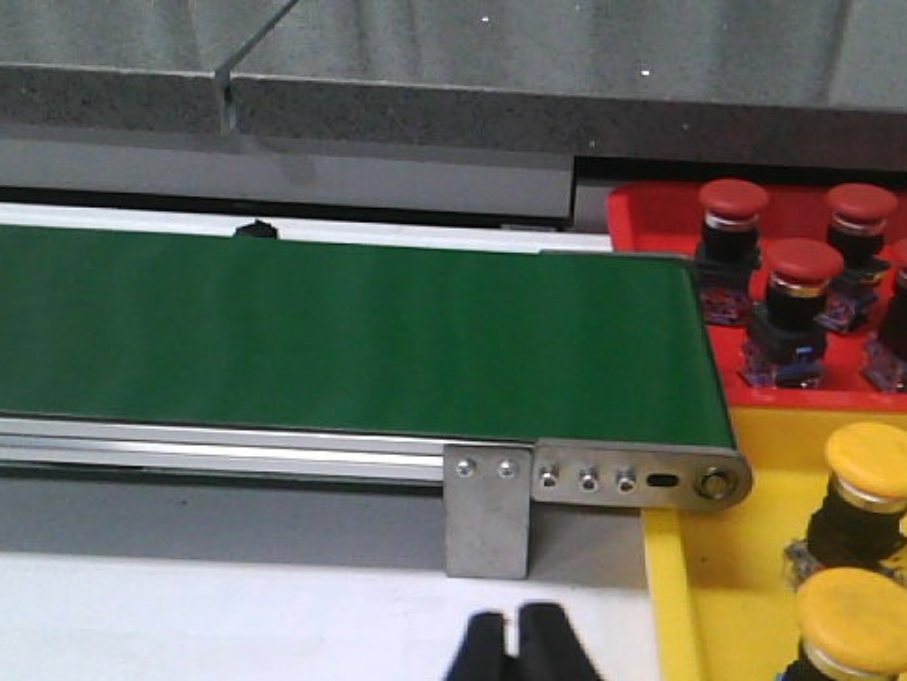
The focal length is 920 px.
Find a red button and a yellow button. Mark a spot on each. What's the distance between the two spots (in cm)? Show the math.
Red button: at (732, 197), depth ≈ 49.6 cm
Yellow button: at (881, 459), depth ≈ 32.4 cm
Gap across the image ≈ 13.5 cm
Depth gap = 49.6 − 32.4 = 17.2 cm
Straight-line distance = √(gap across the image² + depth gap²) = √(13.5² + 17.2²) = 21.9 cm
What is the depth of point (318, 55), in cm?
61.5
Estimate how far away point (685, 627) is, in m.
0.32
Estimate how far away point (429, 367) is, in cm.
37.2
